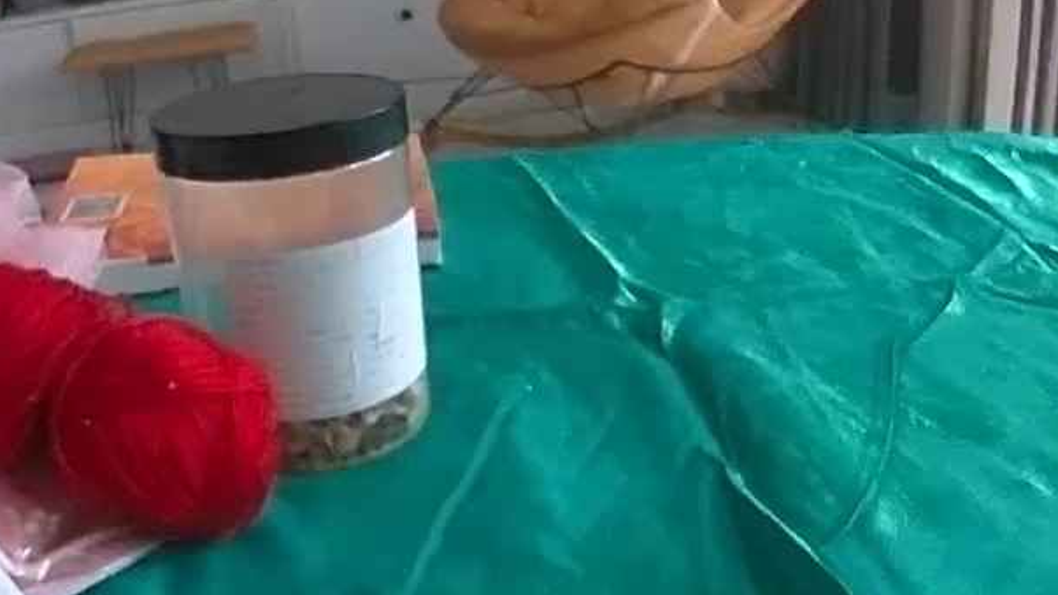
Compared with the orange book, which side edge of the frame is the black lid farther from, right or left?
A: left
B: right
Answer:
A: left
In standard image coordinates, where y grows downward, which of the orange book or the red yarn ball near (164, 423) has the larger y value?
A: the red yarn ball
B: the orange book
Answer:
A: the red yarn ball
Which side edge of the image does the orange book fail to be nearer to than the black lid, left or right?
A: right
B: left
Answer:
A: right
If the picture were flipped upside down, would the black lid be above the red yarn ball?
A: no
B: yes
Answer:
A: no
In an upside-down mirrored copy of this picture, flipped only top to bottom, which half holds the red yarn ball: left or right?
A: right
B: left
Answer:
B: left
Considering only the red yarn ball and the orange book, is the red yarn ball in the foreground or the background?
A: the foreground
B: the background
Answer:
A: the foreground
